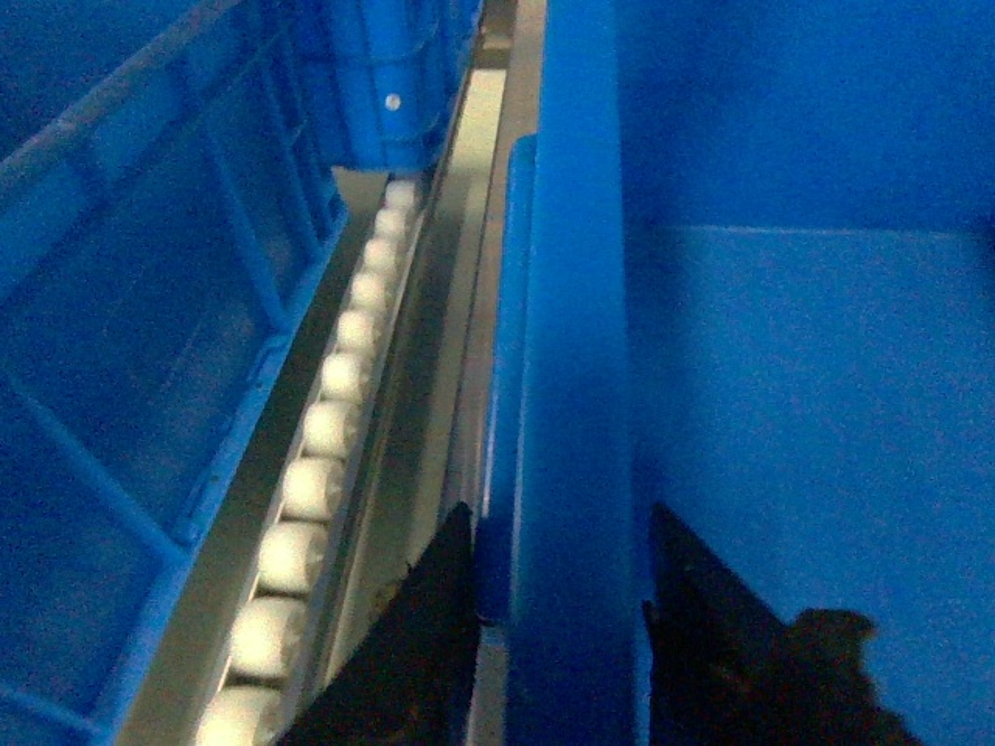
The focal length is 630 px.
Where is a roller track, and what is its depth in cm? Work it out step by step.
Position in the image: (335, 467)
Endpoints: (287, 457), (354, 478)
Apparent size = sqrt((354 - 287)^2 + (478 - 457)^2) = 70 px
True size ≈ 3.4 cm
Distance from the camera = focal length * true size / apparent size = 630 * 3.4 / 70 = 30.6 cm
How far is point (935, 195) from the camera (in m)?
0.28
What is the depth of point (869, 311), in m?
0.27
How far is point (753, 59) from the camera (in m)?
0.24
